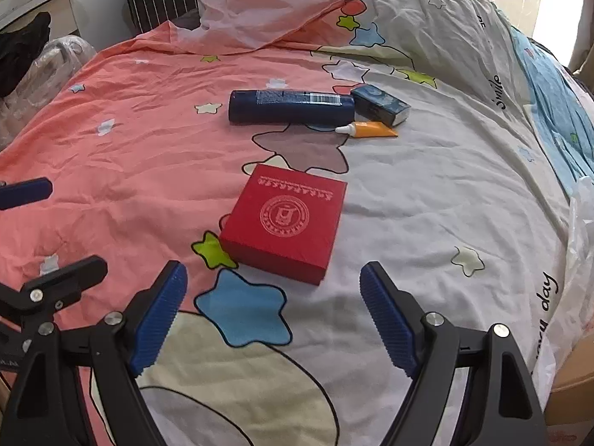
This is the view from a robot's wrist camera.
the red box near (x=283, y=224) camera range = 16.1cm.
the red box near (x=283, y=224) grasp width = 6.7cm.
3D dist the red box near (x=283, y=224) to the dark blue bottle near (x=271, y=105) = 14.8cm.
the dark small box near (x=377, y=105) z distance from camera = 25.6cm.
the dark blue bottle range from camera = 25.8cm.
